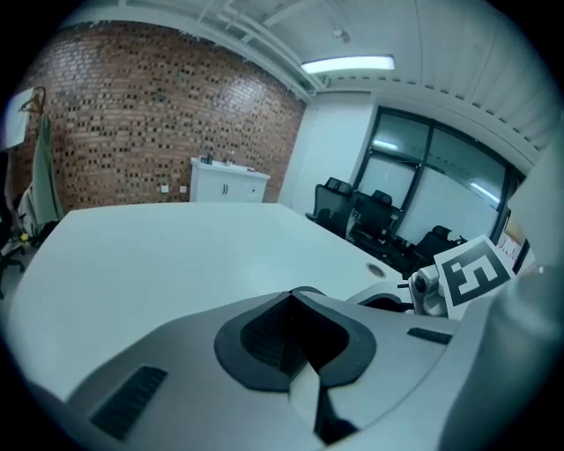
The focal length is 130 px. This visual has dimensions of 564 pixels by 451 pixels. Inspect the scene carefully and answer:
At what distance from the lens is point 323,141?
2.05 meters

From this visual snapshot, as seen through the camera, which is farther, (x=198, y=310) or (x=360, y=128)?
(x=360, y=128)

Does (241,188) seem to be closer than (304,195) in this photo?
Yes

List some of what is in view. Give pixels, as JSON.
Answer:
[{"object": "ring", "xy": [378, 270]}]

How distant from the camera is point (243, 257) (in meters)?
0.24

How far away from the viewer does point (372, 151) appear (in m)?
1.81

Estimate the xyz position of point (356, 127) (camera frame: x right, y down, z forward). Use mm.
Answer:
(1072, -1541, 1666)

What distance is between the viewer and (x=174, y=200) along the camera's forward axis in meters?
1.47

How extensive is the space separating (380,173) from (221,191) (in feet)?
7.74

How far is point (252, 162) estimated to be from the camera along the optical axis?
6.716ft

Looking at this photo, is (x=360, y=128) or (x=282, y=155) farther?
(x=282, y=155)

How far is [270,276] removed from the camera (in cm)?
22.3

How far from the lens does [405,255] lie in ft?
5.21

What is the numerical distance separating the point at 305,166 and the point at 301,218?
6.967 feet

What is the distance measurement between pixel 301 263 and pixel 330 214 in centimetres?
126.8

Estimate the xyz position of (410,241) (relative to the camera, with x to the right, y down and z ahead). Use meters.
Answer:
(1.877, 0.243, 1.616)

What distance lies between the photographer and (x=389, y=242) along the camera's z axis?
1.71m

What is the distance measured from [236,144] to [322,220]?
163.4cm
